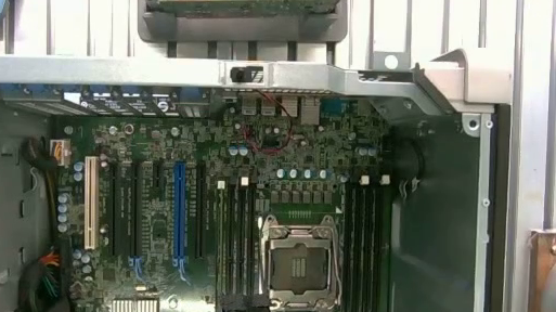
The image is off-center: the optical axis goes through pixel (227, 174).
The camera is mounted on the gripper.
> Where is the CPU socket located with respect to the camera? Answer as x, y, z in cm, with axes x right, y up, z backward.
(7.0, -7.9, -41.8)
